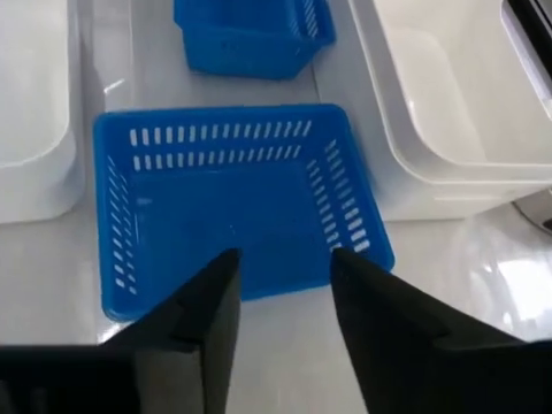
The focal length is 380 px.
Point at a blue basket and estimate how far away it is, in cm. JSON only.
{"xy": [222, 178], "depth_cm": 26.4}
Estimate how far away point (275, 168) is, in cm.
27.5
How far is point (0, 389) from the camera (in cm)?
3.6
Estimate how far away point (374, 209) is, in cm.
21.6
